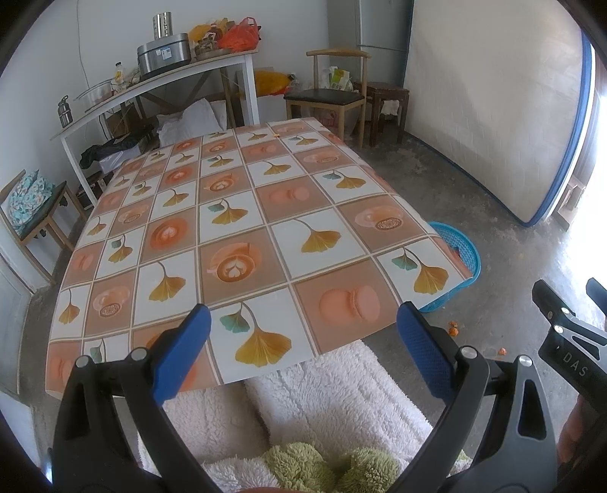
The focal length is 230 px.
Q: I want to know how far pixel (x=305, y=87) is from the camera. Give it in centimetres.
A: 186.9 cm
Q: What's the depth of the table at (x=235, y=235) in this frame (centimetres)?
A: 29.2 cm
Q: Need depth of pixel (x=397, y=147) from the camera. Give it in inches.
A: 60.3 in
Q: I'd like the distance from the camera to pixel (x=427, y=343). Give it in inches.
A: 3.1 in
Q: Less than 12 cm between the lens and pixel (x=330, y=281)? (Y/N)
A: N
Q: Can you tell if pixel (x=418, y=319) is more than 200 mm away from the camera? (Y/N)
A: N
